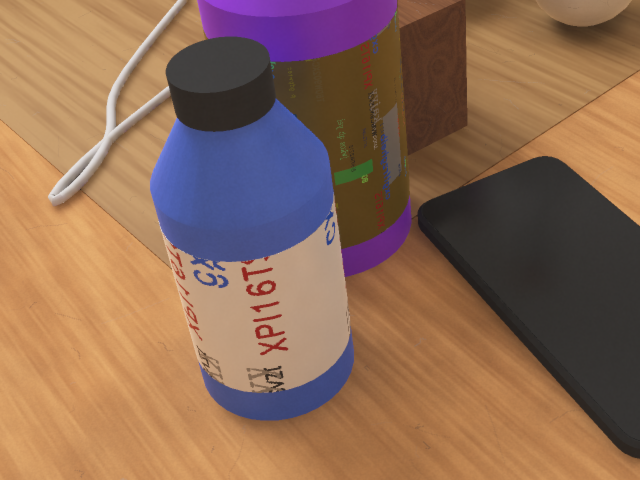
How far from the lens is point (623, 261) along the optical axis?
37.8 centimetres

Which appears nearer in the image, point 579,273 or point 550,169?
point 579,273

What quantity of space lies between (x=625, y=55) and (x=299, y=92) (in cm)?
22.4

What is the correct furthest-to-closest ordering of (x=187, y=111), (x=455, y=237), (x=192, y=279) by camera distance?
(x=455, y=237) > (x=192, y=279) > (x=187, y=111)

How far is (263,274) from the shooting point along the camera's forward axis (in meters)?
0.304

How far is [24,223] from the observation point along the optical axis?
449 mm

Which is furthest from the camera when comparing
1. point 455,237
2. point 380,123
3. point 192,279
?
point 455,237

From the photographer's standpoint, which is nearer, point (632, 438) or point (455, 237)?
point (632, 438)

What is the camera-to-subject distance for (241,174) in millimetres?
289

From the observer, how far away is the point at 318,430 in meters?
0.345

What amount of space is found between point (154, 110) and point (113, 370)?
0.564 feet

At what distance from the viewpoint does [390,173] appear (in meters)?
0.381

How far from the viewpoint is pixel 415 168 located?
447 millimetres

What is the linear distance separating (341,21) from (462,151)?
0.140m

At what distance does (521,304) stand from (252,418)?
0.346 feet

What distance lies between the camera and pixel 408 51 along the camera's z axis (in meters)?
0.421

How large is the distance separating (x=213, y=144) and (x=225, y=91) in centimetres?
1.8

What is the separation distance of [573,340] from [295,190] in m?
0.121

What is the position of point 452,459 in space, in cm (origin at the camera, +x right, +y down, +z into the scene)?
(4.3, 7.2, 33.0)

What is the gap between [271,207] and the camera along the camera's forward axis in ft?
0.959

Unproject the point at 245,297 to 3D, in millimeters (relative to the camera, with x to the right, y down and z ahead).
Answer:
(-23, 18, 310)

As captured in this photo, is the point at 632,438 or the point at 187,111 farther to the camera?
the point at 632,438

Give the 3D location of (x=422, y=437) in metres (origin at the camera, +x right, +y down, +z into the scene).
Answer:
(0.034, 0.066, 0.338)
